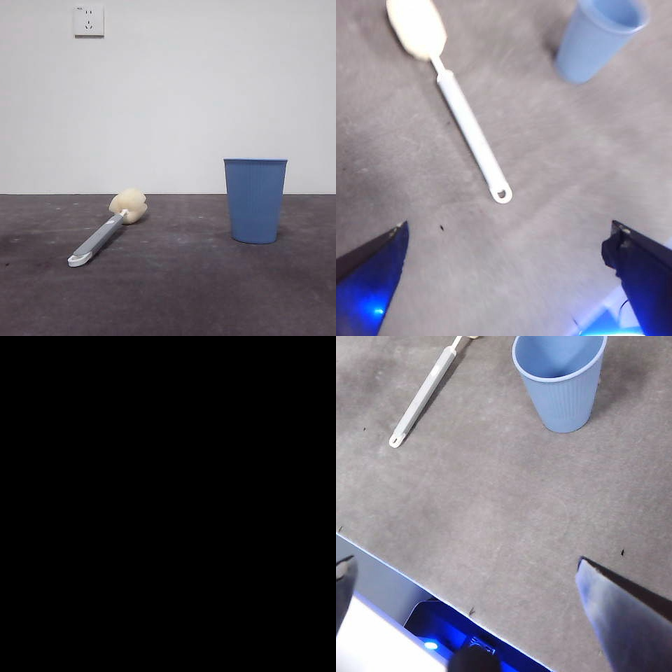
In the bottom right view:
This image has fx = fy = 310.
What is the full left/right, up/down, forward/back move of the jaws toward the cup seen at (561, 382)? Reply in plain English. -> 8.0 cm right, 7.1 cm up and 17.6 cm forward, gripper frame.
